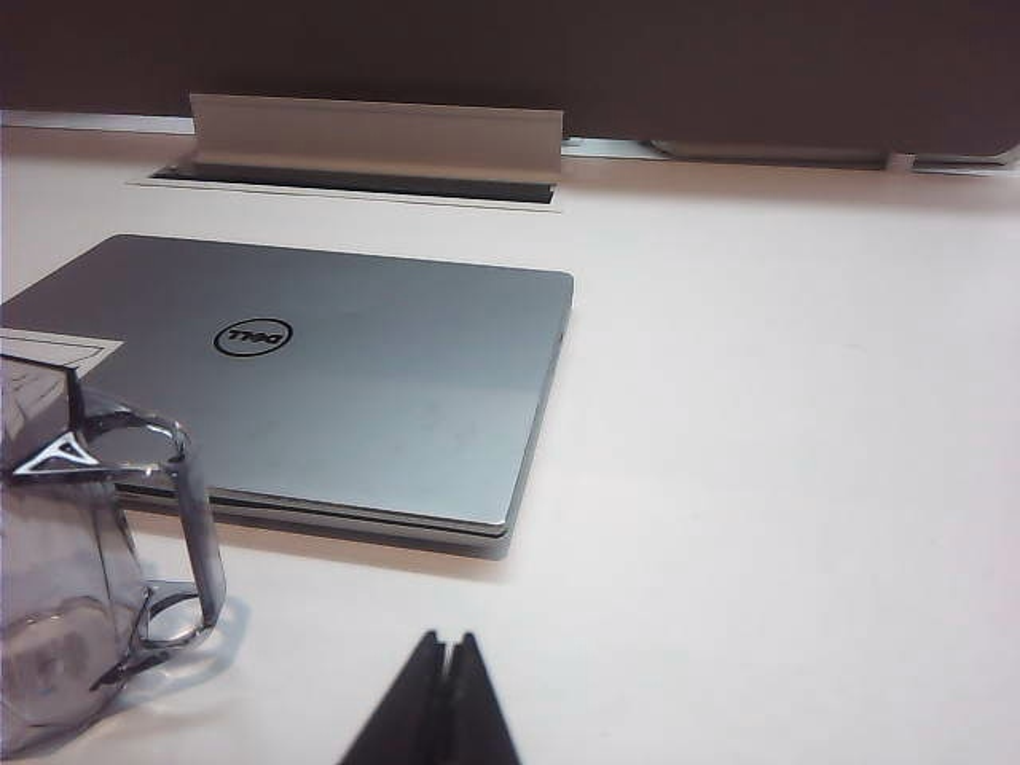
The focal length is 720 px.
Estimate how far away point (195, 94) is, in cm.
71.1
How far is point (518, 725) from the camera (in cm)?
23.3
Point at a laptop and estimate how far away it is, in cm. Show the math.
Location: (367, 383)
Edge pixels: (96, 356), (543, 418)
Span in the image = √((543 - 96)² + (418 - 356)²) = 451 px
Physical span ≈ 23.4 cm
Distance from the camera = focal length · physical span / span in the image = 720 · 23.4 / 451 = 37.4 cm
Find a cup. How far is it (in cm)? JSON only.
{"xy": [74, 606], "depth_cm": 21.3}
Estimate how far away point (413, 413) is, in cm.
33.7
